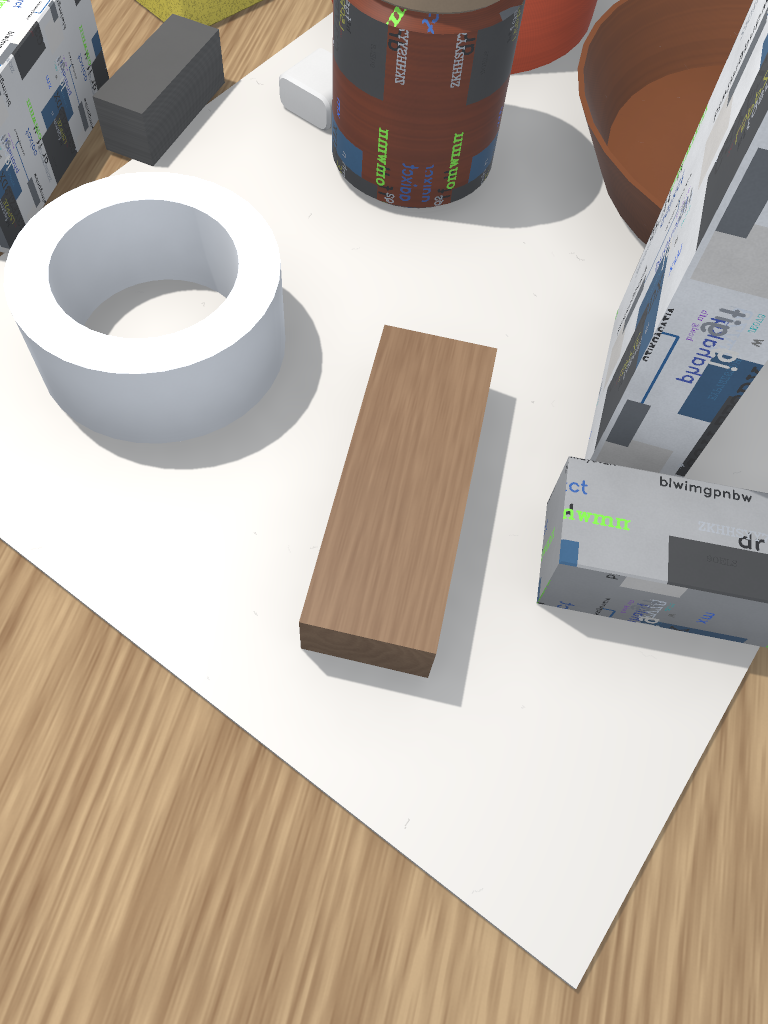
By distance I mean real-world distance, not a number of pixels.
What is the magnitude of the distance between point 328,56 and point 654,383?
284 mm

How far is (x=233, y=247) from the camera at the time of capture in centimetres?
36.4

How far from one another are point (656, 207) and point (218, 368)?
8.40 inches

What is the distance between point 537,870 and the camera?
29.5 centimetres

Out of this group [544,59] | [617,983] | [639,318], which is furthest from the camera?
[544,59]

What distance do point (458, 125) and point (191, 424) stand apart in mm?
186

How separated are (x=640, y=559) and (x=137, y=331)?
244 millimetres

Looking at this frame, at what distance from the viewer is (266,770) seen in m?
0.308

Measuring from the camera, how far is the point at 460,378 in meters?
0.359

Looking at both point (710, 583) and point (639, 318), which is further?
point (639, 318)

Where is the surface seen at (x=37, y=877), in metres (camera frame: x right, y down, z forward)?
(-0.115, 0.122, 0.287)

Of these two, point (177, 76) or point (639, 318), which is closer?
point (639, 318)

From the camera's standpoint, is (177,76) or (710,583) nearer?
(710,583)

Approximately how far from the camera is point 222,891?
0.288m

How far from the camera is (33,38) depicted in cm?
38.6

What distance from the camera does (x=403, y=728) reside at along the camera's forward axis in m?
0.315

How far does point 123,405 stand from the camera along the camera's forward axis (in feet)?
1.124

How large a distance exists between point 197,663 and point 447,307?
0.674 ft

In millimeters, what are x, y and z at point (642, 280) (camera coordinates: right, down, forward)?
(107, -96, 356)

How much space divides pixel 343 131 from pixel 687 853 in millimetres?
351

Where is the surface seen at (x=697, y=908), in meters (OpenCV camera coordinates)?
(0.107, 0.136, 0.295)

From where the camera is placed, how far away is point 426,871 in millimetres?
292

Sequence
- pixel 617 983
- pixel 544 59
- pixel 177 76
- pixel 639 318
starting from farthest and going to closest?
pixel 544 59 > pixel 177 76 > pixel 639 318 > pixel 617 983
